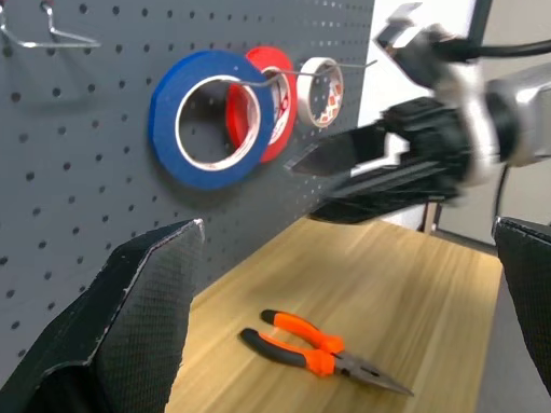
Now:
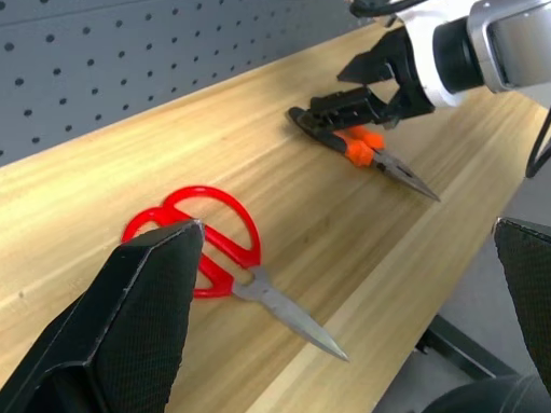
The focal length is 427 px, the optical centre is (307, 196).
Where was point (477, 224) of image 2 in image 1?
[459, 410]
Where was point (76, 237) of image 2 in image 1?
out of view
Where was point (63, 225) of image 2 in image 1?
out of view
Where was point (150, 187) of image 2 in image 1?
out of view
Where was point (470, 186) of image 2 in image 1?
[440, 364]
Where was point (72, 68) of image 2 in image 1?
[3, 363]
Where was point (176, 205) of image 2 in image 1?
out of view
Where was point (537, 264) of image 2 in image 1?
on the gripper
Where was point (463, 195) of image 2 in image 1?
[436, 378]
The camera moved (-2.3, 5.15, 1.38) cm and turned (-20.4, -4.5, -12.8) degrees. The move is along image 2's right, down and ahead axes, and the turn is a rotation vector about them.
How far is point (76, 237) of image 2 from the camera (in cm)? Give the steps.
Same point in image 1: out of view, so can't triangulate
Estimated depth ≈ 27.8 cm
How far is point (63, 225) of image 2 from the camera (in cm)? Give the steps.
Same point in image 1: out of view, so can't triangulate
Estimated depth ≈ 28.2 cm
